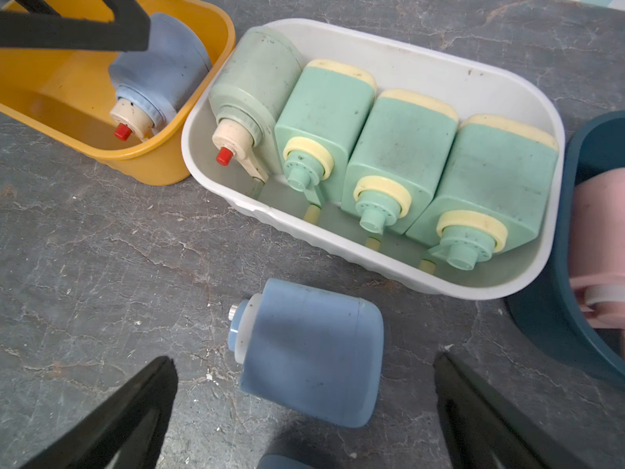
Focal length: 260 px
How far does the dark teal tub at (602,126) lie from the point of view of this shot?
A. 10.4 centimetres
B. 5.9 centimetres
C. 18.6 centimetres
C

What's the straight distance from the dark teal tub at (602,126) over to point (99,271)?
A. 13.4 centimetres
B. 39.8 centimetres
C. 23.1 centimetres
B

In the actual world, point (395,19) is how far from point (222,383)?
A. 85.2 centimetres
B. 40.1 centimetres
B

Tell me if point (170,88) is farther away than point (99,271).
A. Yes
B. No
B

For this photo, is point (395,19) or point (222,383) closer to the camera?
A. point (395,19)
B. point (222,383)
B

